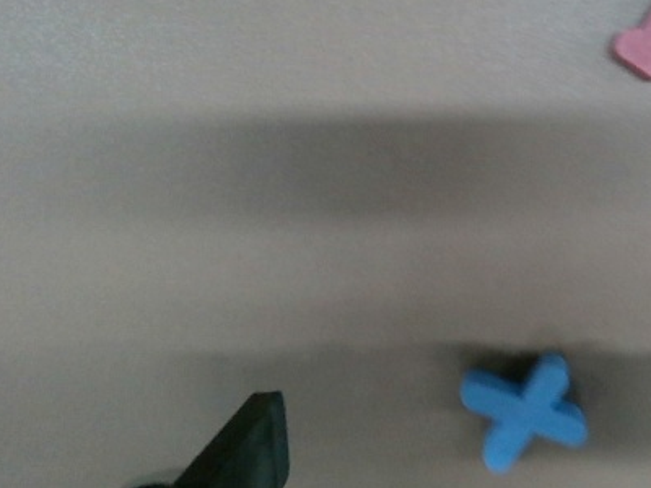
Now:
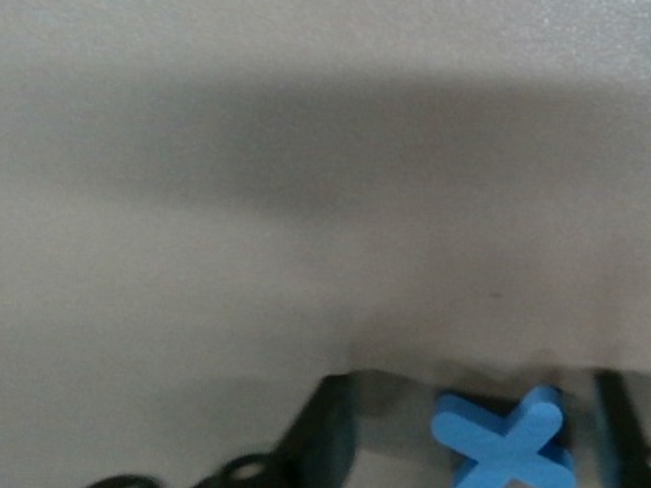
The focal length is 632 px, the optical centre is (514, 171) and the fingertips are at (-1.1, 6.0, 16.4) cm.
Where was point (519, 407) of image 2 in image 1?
[530, 373]
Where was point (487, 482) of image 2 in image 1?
[511, 439]
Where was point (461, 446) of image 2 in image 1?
[485, 410]
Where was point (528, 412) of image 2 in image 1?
[538, 376]
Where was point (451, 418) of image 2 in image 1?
[474, 388]
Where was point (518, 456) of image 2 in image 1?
[534, 414]
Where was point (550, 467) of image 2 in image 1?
[563, 420]
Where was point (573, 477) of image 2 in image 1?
[583, 427]
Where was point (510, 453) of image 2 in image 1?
[527, 412]
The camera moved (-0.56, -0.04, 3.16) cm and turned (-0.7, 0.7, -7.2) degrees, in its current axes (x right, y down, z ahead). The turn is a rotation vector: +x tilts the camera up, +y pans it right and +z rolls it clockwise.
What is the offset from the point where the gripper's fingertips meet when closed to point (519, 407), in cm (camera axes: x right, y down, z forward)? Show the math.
Match in image 1: (530, 373)
Lens distortion: small
Corrected for the turn = (530, 373) rotated by (0.7, -0.7, 7.2) degrees = (497, 364)
Disparity in y = 364 - 407 = -43 px
Pixels from centre = 364 - 171 = 193 px
Depth = (focal length × move down - pixels from centre × move ahead) / disparity = (632 × (-0.04) - 193 × 3.16) / (-43) = (-25.28 - 609.88) / (-43) = -635.16 / (-43) = 14.8 cm
Right of the camera = (x - centre x) × depth / focal length = (519 - 514) × 14.8 / 632 = 0.1 cm
Down from the camera = (y - centre y) × depth / focal length = (407 - 171) × 14.8 / 632 = 5.5 cm
From the fingertips = (right, down, depth) - fingertips = (0.1, 5.5, 14.8) - (-1.1, 6.0, 16.4) = (1.2, -0.5, -1.6) cm
Between the fingers? yes
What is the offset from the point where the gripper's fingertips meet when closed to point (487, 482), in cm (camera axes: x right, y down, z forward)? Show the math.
Match in image 1: (511, 439)
Lens distortion: small
Corrected for the turn = (511, 439) rotated by (0.7, -0.7, 7.2) degrees = (470, 427)
Disparity in y = 427 - 482 = -55 px
Pixels from centre = 427 - 171 = 256 px
Depth = (focal length × move down - pixels from centre × move ahead) / disparity = (632 × (-0.04) - 256 × 3.16) / (-55) = (-25.28 - 808.96) / (-55) = -834.24 / (-55) = 15.2 cm
Right of the camera = (x - centre x) × depth / focal length = (487 - 514) × 15.2 / 632 = -0.6 cm
Down from the camera = (y - centre y) × depth / focal length = (482 - 171) × 15.2 / 632 = 7.5 cm
From the fingertips = (right, down, depth) - fingertips = (-0.6, 7.5, 15.2) - (-1.1, 6.0, 16.4) = (0.5, 1.5, -1.2) cm
Between the fingers? maybe
